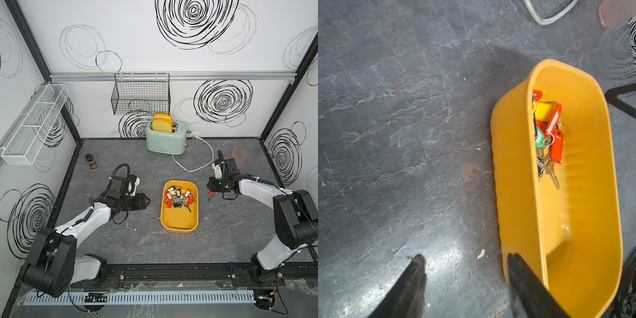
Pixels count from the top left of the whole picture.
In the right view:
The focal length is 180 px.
**Question:** What distance separates the point at (x=598, y=152) from the camera? A rough figure will do. Don't use digits.
**Answer:** Twenty-five centimetres.

**Question:** What's the spatial distance between the point at (x=504, y=146) and the box wall at (x=513, y=193)? A rough figure will do. Don't use digits.
**Answer:** Four centimetres.

**Question:** Where along the depth axis is the box wall at (x=513, y=193), counting from the camera? A rough figure will do. Don't use digits.
**Answer:** Seventeen centimetres.

**Question:** does the point at (x=544, y=276) exceed 7.1 centimetres in distance from the camera
Return a boolean.
**Answer:** True

**Question:** In this picture, how far from the camera is the point at (x=504, y=146)? A rough figure will do. Don't use digits.
**Answer:** Eighteen centimetres.

